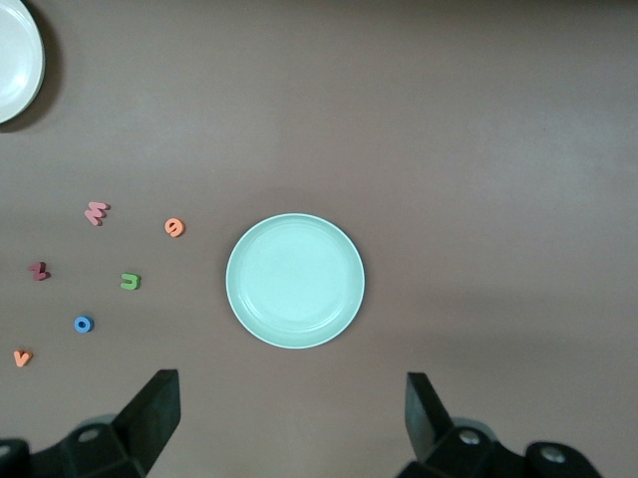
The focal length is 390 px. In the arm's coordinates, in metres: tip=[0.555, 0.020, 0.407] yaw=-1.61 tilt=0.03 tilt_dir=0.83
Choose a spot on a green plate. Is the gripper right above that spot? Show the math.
Green plate: at (295, 281)
Going straight down, the gripper lands at: (318, 255)
Gap right in the picture ≈ -0.035 m
Gap up in the picture ≈ -0.038 m
Picture right, in the arm's axes = (cos(yaw), sin(yaw)) = (cos(-1.61), sin(-1.61)) = (-0.039, -0.999)
Picture up, in the arm's axes = (-sin(yaw), cos(yaw)) = (0.999, -0.039)
Move = gap right · picture right + gap up · picture up = -0.035 · (-0.039, -0.999) + (-0.038) · (0.999, -0.039) = (-0.037, 0.036) m
New position = tip + move = (0.555, 0.020) + (-0.037, 0.036) = (0.518, 0.056) m
Length of the move = √((-0.037)² + 0.036²) = 0.052 m
Lined up (within 0.02 m)? 0.052 ≥ 0.02, so no
